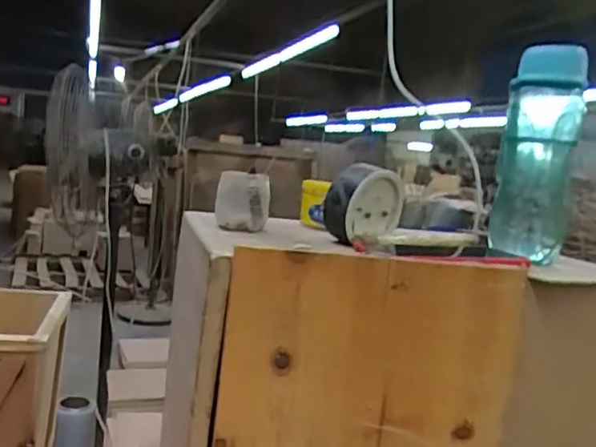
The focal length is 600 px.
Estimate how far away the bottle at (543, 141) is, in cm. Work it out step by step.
Edge pixels: (554, 44), (523, 257)
Real size ≈ 24.4 cm
Size in the image = sqrt((554 - 523)^2 + (257 - 44)^2) = 215 px
Distance = focal length * real size / size in the image = 600 * 24.4 / 215 = 68.1 cm
